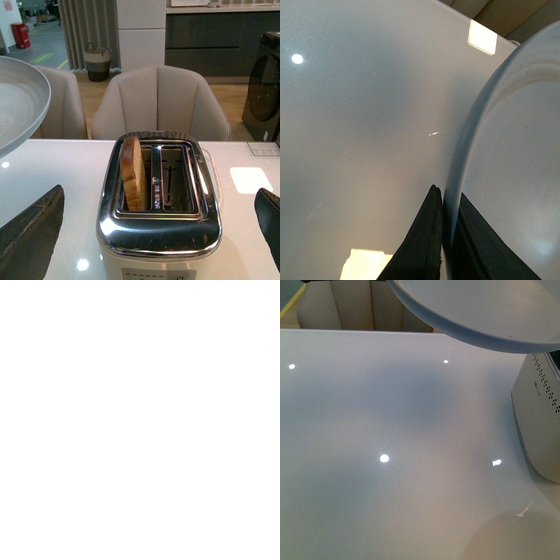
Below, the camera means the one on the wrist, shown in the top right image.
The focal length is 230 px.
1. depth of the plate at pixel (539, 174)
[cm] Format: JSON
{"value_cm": 14.3}
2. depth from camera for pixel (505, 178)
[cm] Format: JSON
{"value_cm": 12.8}
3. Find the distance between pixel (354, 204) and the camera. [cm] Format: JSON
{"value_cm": 39.6}
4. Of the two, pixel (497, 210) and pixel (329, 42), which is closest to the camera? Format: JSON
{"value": "pixel (497, 210)"}
